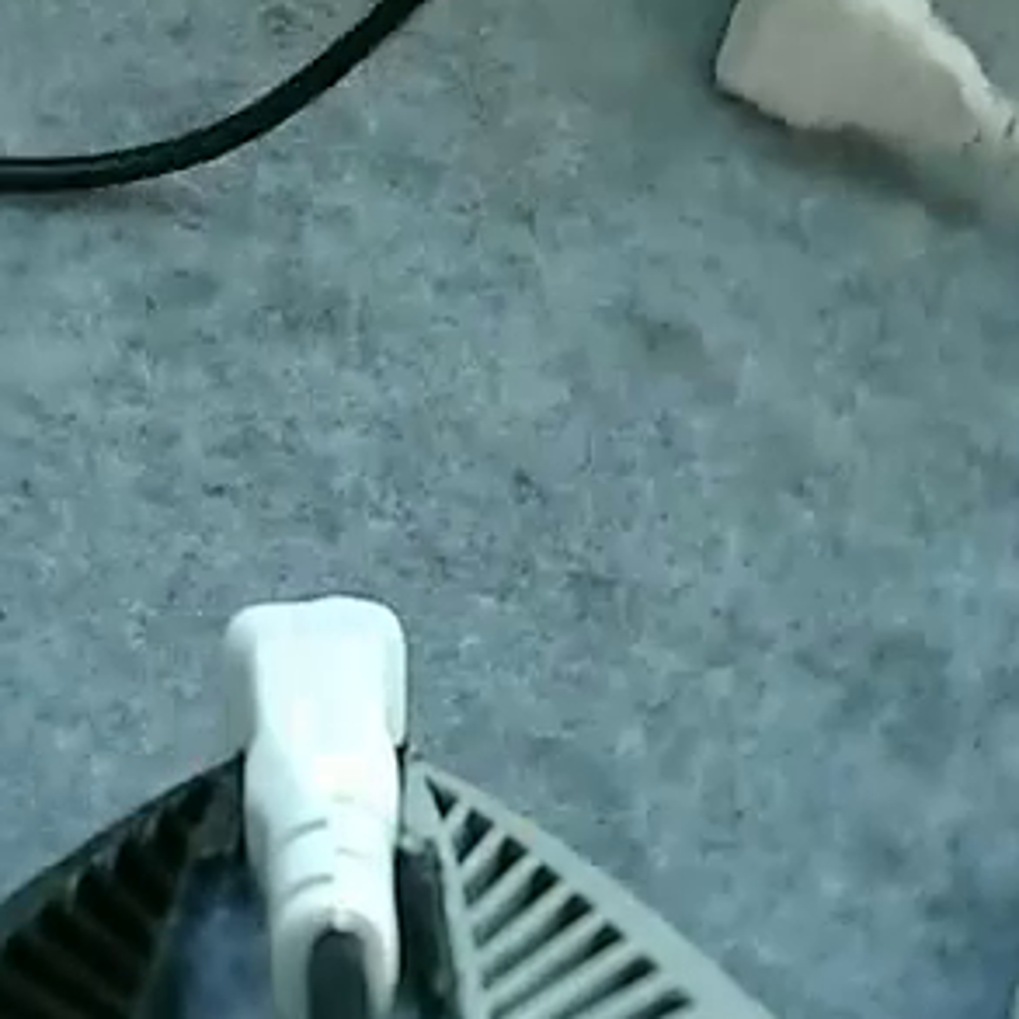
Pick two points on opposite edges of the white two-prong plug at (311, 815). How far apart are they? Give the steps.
Real span ≈ 1.2 cm
Edge pixels: (245, 821), (401, 808)
Apparent span = √((401 - 245)² + (821 - 808)²) = 157 px
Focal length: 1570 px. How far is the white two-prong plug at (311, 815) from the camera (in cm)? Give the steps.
Distance from the camera = focal length · real span / apparent span = 1570 · 1.2 / 157 = 12.0 cm
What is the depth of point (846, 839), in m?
0.205
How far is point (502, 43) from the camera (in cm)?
25.7
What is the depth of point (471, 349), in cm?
22.6
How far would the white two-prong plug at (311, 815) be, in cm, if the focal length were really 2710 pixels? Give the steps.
Distance from the camera = focal length · real span / apparent span = 2710 · 1.2 / 157 = 20.7 cm
